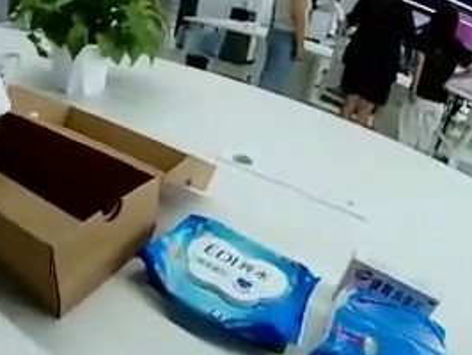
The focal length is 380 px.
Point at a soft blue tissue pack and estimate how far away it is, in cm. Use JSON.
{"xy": [222, 277], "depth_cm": 36.5}
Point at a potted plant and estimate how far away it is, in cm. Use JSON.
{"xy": [96, 20], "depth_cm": 72.8}
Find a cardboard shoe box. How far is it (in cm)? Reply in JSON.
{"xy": [61, 206], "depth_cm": 46.1}
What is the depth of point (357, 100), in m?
2.765
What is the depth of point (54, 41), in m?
0.740
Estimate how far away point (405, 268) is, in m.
0.497
